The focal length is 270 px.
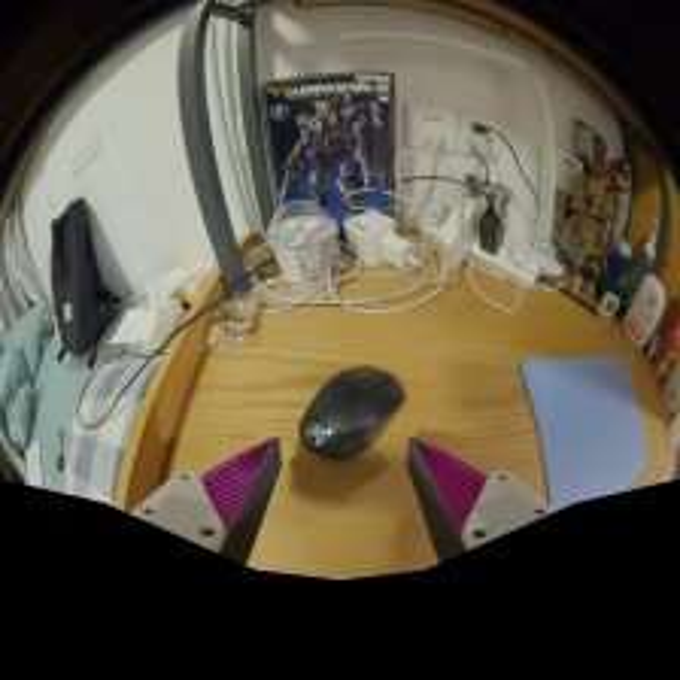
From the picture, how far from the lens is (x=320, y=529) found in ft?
0.562

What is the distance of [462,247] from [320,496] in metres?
0.365

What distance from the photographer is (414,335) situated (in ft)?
0.975

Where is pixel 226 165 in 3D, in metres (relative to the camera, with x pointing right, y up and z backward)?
(-0.210, 0.320, -0.376)

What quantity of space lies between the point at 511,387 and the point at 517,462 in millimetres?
86

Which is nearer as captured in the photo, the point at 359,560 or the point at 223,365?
the point at 359,560

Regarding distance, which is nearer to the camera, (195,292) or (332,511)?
(332,511)

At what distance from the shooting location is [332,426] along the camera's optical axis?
0.659ft

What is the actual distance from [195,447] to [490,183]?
22.27 inches

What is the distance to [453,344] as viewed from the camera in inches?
11.15

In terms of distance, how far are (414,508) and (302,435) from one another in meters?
0.112

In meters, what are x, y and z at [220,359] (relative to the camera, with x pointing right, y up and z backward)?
(-0.144, -0.025, -0.295)

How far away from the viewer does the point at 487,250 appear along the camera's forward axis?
355 millimetres

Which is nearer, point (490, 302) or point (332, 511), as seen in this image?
point (332, 511)

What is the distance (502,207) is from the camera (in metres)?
0.335

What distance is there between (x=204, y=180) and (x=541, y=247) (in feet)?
1.841

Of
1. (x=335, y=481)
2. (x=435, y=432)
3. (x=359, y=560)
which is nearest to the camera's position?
(x=359, y=560)

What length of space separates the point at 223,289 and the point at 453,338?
1.011 ft

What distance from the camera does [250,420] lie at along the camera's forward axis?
0.793 ft

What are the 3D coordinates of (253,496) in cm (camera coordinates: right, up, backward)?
(-3.9, -7.0, -9.8)

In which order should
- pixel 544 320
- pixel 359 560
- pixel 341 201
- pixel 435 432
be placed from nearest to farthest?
pixel 359 560 → pixel 435 432 → pixel 544 320 → pixel 341 201

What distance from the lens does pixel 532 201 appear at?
37.6cm

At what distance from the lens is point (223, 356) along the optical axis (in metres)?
0.298
